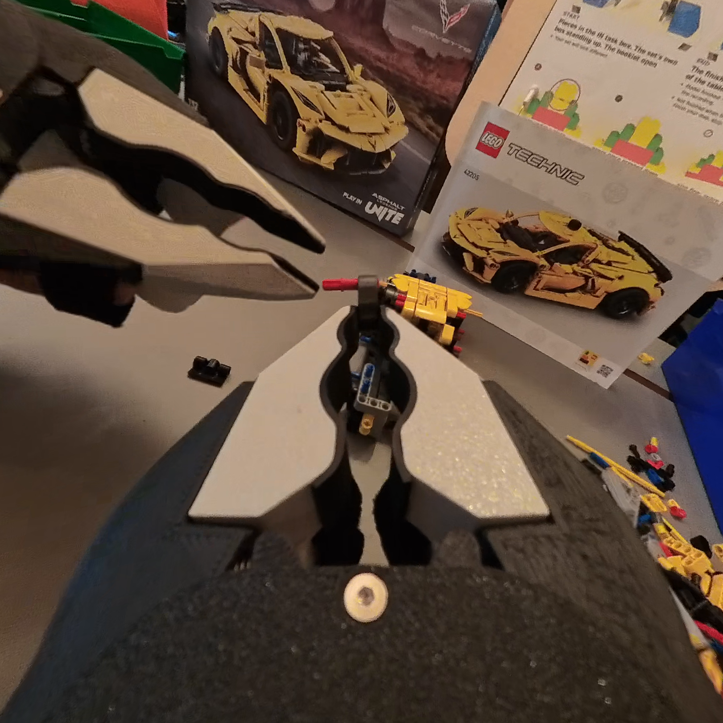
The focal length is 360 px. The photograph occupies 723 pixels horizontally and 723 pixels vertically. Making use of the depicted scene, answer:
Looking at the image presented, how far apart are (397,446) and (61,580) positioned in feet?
0.570

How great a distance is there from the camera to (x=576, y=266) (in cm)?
35.9

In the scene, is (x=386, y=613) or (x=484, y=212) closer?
(x=386, y=613)

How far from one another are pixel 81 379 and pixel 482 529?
0.251 m

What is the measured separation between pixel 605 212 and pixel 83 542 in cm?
45.0

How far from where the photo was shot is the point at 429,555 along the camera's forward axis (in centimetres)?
20.8

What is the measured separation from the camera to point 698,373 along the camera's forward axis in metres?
0.395

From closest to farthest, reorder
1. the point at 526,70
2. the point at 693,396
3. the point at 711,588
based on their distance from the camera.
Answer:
the point at 711,588
the point at 526,70
the point at 693,396

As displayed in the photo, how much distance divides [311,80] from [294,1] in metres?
0.078

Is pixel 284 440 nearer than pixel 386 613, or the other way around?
pixel 386 613

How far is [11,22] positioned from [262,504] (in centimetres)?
17.8

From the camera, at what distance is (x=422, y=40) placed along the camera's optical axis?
1.265ft

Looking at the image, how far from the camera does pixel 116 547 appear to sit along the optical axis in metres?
0.062

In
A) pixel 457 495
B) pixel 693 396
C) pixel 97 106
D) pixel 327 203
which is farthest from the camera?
pixel 327 203

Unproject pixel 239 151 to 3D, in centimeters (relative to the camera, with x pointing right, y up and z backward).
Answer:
(-18.1, 31.7, -53.7)

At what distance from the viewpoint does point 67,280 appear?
0.131 meters

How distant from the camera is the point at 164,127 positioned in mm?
137

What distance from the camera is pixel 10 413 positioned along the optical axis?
0.200 metres

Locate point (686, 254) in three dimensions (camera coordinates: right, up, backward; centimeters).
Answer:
(30.0, 9.9, -31.6)

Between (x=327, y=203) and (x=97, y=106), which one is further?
(x=327, y=203)

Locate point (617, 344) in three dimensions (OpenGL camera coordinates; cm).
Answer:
(27.5, 1.8, -37.5)

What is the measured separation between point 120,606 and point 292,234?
14.1cm

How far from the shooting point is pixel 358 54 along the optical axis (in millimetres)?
415
